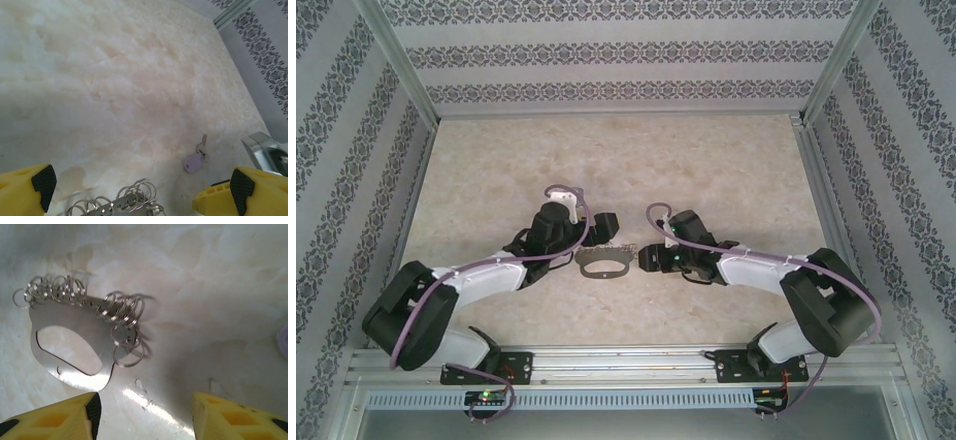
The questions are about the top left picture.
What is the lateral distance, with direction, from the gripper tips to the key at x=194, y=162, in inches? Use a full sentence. In the left-right direction, the key at x=194, y=162 is displaced from the claw by 3.3 inches right.
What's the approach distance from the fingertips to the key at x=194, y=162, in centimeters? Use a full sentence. Measured along the approach axis, the fingertips are short of the key at x=194, y=162 by 14.9 centimeters.
